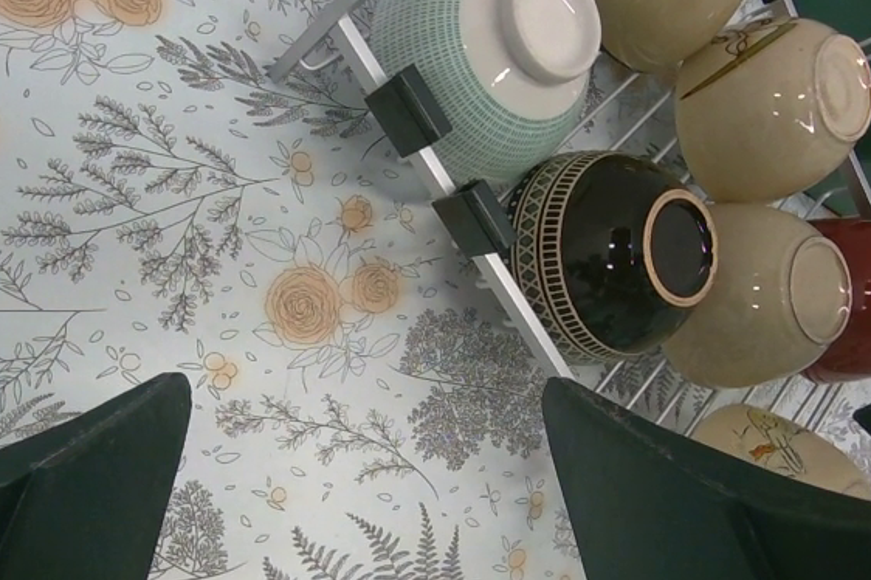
Query: From the camera, how far is the dark bowl located at (611, 259)?
Result: 26.4 cm.
Query: From the camera, how far is the tan bowl located at (766, 441)?
Result: 33.9 cm.
Query: From the camera, how far is the dish rack located at (332, 31)?
Result: 24.3 cm.
